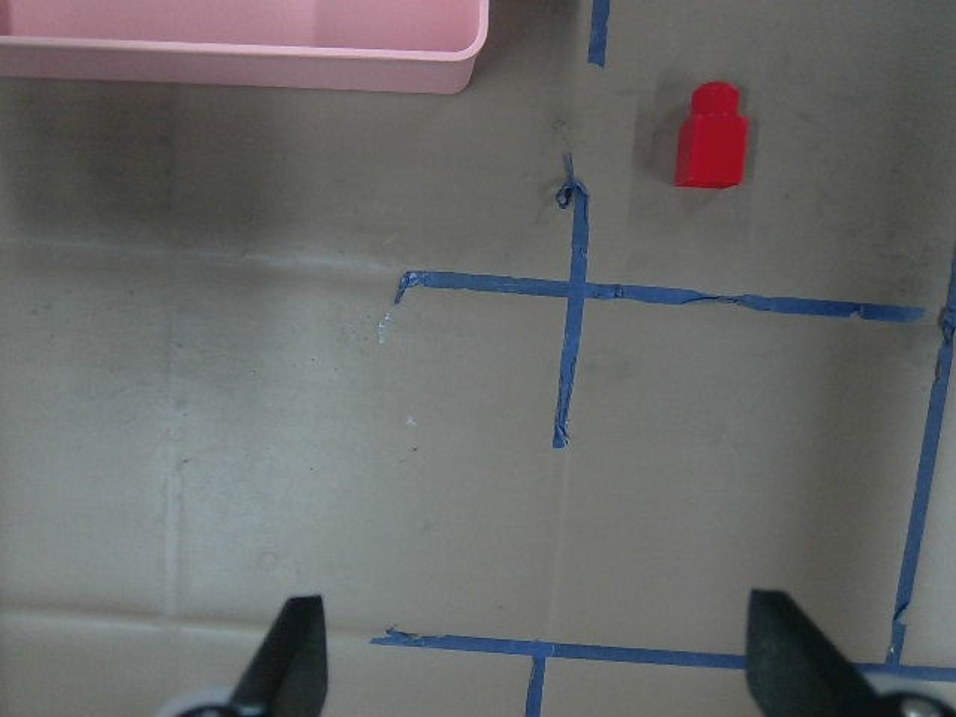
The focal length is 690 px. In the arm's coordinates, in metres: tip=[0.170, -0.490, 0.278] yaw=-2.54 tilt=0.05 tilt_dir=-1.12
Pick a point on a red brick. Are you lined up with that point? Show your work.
Red brick: at (711, 136)
Where the gripper would land: (498, 421)
Gap right in the image ≈ 0.124 m
Gap up in the image ≈ 0.166 m
Image right, in the arm's axes = (cos(yaw), sin(yaw)) = (cos(-2.54), sin(-2.54)) = (-0.824, -0.566)
Image up, in the arm's axes = (-sin(yaw), cos(yaw)) = (0.566, -0.824)
Move = gap right × image right + gap up × image up = 0.124 × (-0.824, -0.566) + 0.166 × (0.566, -0.824) = (-0.008, -0.207) m
Goal = tip + move = (0.170, -0.490) + (-0.008, -0.207) = (0.162, -0.697) m
Distance to move = √((-0.008)² + (-0.207)²) = 0.207 m
Lined up (within 0.02 m)? 0.207 ≥ 0.02, so no
